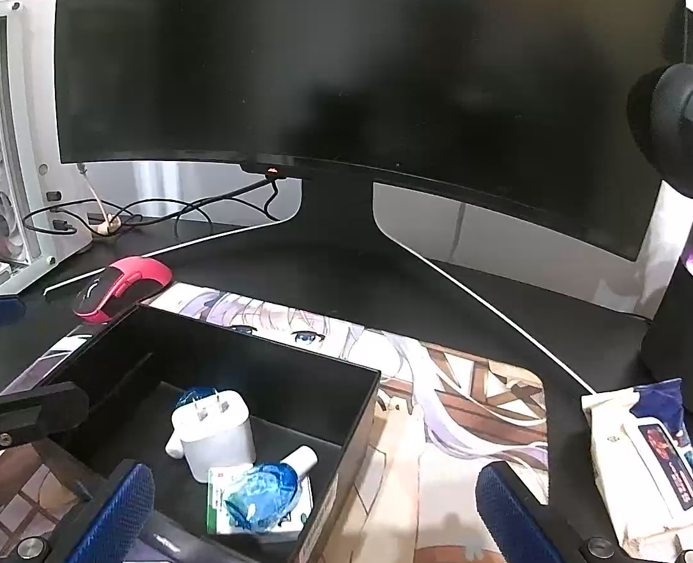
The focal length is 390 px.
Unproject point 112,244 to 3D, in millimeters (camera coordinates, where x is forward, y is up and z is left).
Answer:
(501, 68, 339)

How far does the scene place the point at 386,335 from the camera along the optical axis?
0.344 meters

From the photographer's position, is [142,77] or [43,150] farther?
[43,150]

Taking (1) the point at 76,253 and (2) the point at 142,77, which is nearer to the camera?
(2) the point at 142,77

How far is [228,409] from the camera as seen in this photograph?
7.81 inches

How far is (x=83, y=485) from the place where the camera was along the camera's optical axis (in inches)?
5.66

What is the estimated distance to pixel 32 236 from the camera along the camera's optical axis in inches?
15.56

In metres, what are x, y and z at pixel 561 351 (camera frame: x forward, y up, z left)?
(0.345, -0.060, -0.215)

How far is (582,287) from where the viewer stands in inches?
18.53

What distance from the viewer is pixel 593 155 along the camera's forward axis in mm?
232

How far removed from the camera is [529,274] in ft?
1.573

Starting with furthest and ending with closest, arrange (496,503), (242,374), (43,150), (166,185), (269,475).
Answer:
(166,185), (43,150), (242,374), (269,475), (496,503)

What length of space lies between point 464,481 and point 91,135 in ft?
1.580

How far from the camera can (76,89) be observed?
0.327 meters

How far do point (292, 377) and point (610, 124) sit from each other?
11.02 inches

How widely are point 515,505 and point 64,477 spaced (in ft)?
0.734

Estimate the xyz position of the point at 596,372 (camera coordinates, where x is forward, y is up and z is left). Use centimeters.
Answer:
(32.1, -7.6, -24.7)

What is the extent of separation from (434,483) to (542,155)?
234 millimetres

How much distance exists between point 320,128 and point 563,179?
0.602ft

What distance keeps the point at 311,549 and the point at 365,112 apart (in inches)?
10.86

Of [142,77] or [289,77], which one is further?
[142,77]

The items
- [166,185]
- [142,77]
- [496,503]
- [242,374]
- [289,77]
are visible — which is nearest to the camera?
[496,503]

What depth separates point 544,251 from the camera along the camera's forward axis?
462 mm
